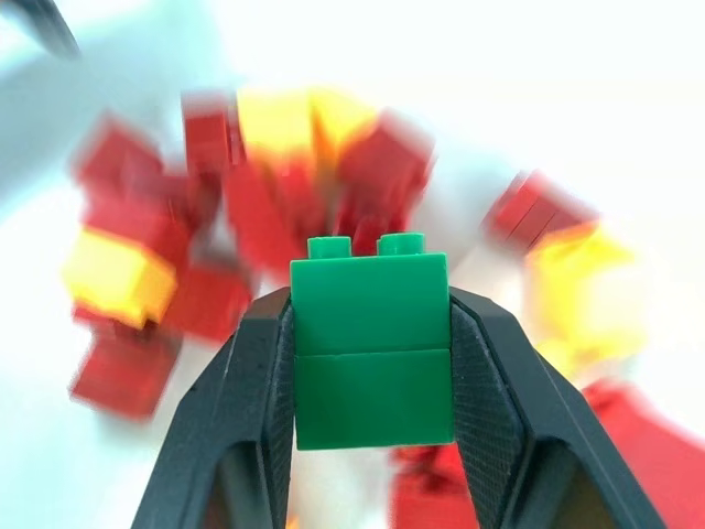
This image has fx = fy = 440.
the green block at (370,346) / the spot at pixel (236,271) distance - 0.11 metres
the spot at pixel (117,312) / the spot at pixel (480,255) distance - 0.15 metres
the spot at pixel (519,358) / the spot at pixel (205,378) distance - 0.05 metres
the spot at pixel (508,460) / the spot at pixel (66,267) distance - 0.15 metres
more distant of the spot at pixel (480,255) / the spot at pixel (66,267) - the spot at pixel (480,255)
sensor-to-green block at (370,346) distance - 0.09 metres
depth order the spot at pixel (236,271) vs the spot at pixel (519,358) - farther - the spot at pixel (236,271)
estimated depth of the spot at pixel (205,378) - 0.07 metres
